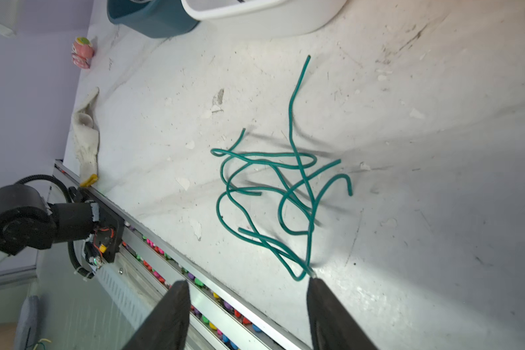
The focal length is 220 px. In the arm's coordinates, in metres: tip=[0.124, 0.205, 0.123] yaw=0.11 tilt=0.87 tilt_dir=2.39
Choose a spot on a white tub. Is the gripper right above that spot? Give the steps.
White tub: at (292, 2)
Spot straight below the gripper: (325, 246)
Error right in the picture ≈ 0.005 m (measured in the arm's xy plane; from this camera angle, the point appears left of the landing spot)
Error up in the picture ≈ 0.163 m
Picture right, in the arm's axes = (cos(yaw), sin(yaw)) = (cos(0.11), sin(0.11)) = (0.994, 0.110)
Picture up, in the arm's axes = (-sin(yaw), cos(yaw)) = (-0.110, 0.994)
Move = error right · picture right + error up · picture up = 0.005 · (0.994, 0.110) + 0.163 · (-0.110, 0.994) = (-0.013, 0.163) m
Goal = tip + move = (0.124, 0.205) + (-0.013, 0.163) = (0.111, 0.368) m
Length of the move = √((-0.013)² + 0.163²) = 0.164 m
Lined up (within 0.02 m)? 0.164 ≥ 0.02, so no
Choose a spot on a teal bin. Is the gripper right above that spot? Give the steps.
Teal bin: at (160, 19)
Spot straight below the gripper: (325, 246)
Error right in the picture ≈ -0.169 m
Error up in the picture ≈ 0.242 m
Picture right, in the arm's axes = (cos(yaw), sin(yaw)) = (cos(0.11), sin(0.11)) = (0.994, 0.110)
Picture up, in the arm's axes = (-sin(yaw), cos(yaw)) = (-0.110, 0.994)
Move = error right · picture right + error up · picture up = -0.169 · (0.994, 0.110) + 0.242 · (-0.110, 0.994) = (-0.195, 0.222) m
Goal = tip + move = (0.124, 0.205) + (-0.195, 0.222) = (-0.071, 0.427) m
Length of the move = √((-0.195)² + 0.222²) = 0.295 m
Lined up (within 0.02 m)? 0.295 ≥ 0.02, so no
